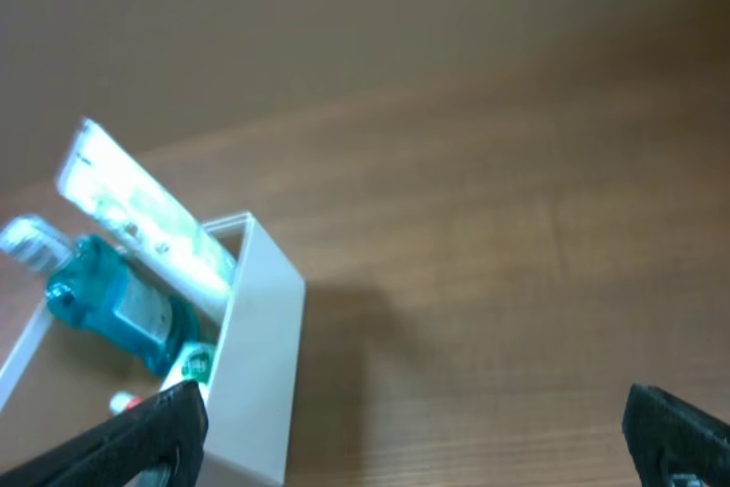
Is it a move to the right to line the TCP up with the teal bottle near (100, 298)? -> no
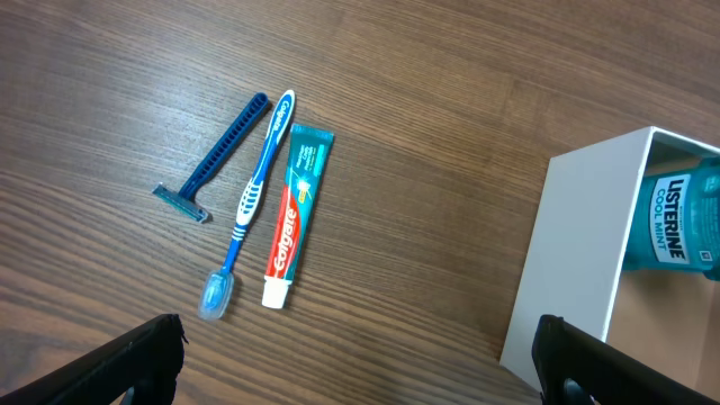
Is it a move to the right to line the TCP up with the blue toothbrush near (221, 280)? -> no
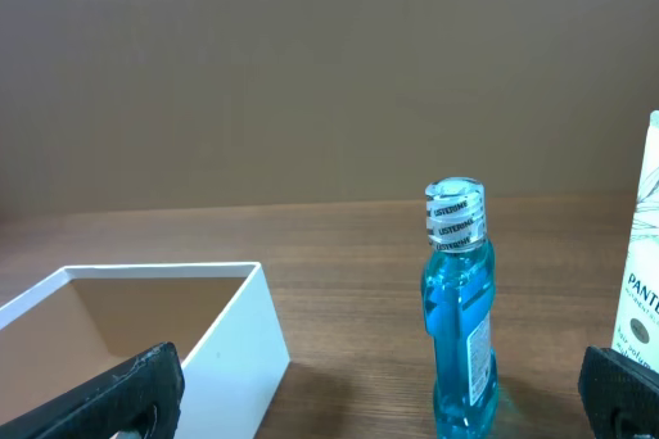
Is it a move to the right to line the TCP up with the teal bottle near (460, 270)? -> yes
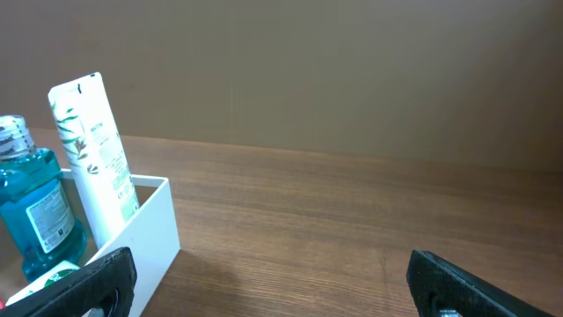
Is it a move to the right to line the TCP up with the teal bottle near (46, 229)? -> no
